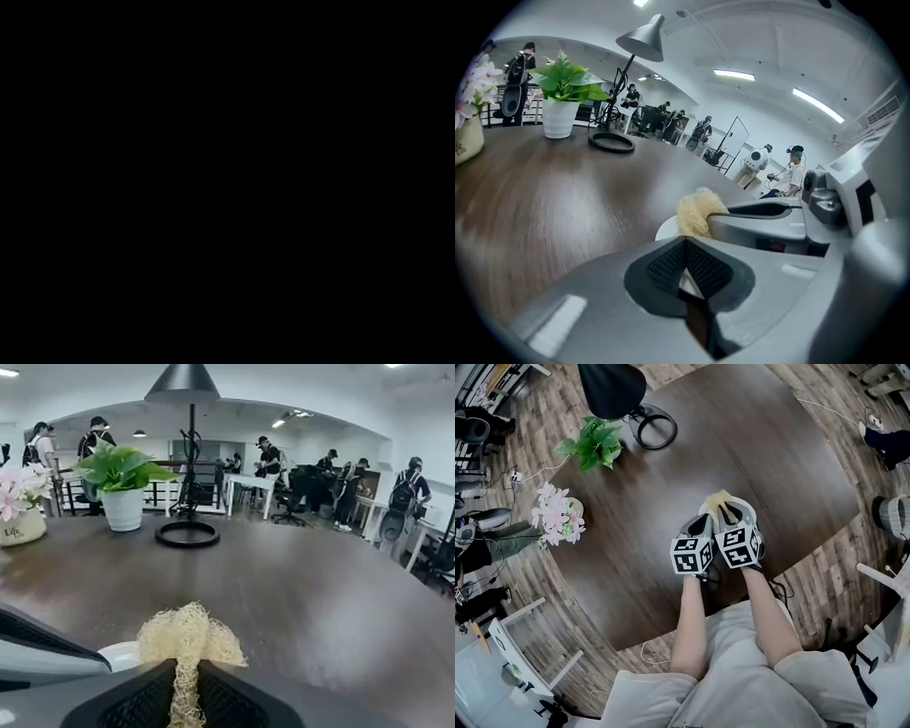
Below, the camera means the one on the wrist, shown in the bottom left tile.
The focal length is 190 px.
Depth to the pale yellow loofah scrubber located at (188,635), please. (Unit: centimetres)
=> 9.9 cm
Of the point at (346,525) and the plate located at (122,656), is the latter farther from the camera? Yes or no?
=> no
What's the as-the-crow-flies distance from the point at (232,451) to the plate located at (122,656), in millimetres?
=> 4690 mm
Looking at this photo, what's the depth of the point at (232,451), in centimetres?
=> 422.1 cm
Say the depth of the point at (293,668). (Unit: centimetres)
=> 13.9 cm
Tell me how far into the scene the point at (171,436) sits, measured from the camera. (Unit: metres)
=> 3.815 m
